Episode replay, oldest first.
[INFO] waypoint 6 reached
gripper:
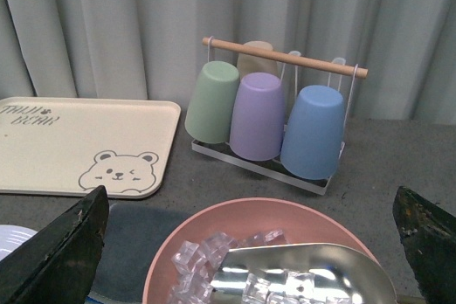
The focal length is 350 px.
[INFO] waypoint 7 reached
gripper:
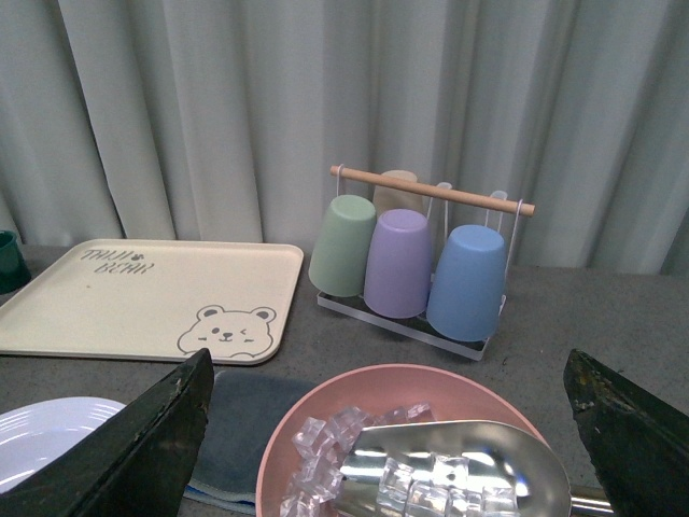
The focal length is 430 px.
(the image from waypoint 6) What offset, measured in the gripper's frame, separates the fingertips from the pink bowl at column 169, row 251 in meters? Left by 0.050 meters / down by 0.193 meters / forward by 0.136 meters.
